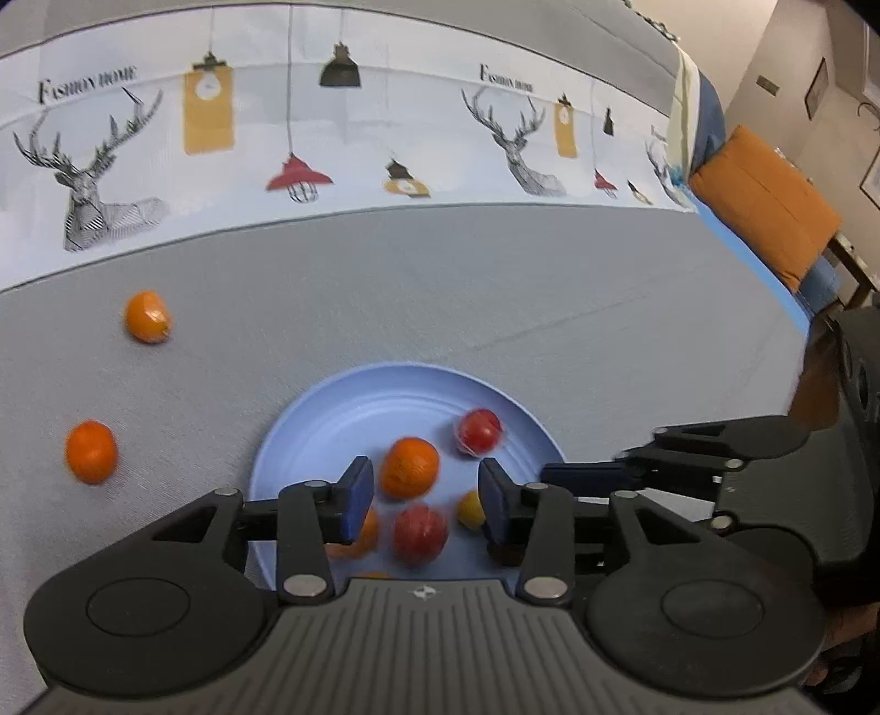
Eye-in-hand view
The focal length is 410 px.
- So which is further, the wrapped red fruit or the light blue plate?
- The light blue plate, by depth.
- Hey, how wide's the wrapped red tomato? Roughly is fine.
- It's about 3 cm across.
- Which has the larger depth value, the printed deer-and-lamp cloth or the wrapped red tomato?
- My answer is the printed deer-and-lamp cloth.
